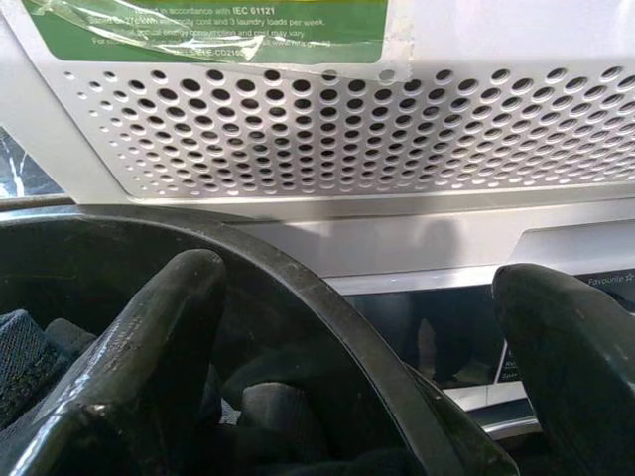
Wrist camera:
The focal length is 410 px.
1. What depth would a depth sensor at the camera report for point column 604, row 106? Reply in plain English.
About 12.5 cm from the camera.
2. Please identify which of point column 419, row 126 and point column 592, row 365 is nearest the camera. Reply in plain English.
Point column 592, row 365 is closer.
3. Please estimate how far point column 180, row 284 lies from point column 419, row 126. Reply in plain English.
9.1 cm
